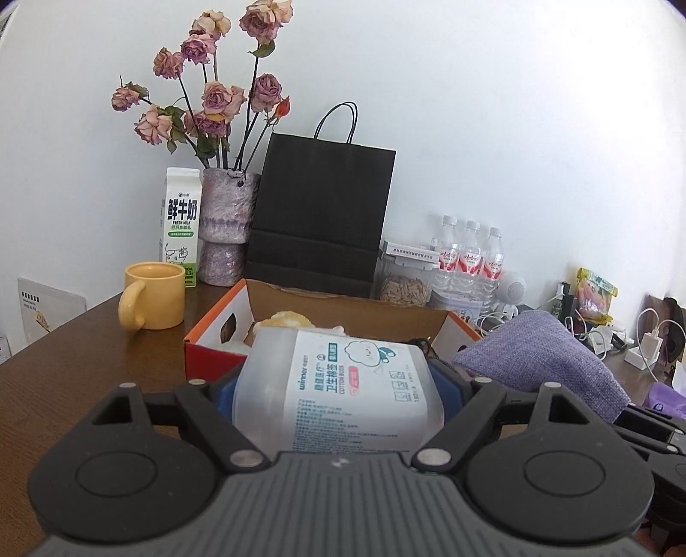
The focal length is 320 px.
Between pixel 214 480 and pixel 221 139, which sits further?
pixel 221 139

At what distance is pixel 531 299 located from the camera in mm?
775

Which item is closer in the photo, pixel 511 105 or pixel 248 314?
pixel 248 314

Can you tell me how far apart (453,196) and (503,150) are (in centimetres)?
19.4

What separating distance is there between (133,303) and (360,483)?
1.272ft

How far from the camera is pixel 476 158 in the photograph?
68.4cm

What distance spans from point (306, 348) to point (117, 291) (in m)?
0.88

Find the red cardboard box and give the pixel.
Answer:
(206,347)

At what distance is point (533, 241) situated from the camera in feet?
2.42

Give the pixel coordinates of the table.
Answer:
[64, 385]

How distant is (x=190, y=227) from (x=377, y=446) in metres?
0.58

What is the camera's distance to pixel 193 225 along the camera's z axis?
56.4 centimetres

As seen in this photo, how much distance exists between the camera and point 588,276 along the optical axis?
72.7 centimetres

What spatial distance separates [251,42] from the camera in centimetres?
59.7

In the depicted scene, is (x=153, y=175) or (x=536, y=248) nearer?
(x=153, y=175)

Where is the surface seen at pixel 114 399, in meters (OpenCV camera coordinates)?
(-0.069, 0.034, 0.075)

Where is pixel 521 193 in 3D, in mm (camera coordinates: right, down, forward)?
(464, -240, 705)

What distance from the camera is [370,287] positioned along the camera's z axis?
0.64 metres

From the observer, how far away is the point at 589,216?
0.72 meters

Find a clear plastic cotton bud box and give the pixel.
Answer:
[338, 385]
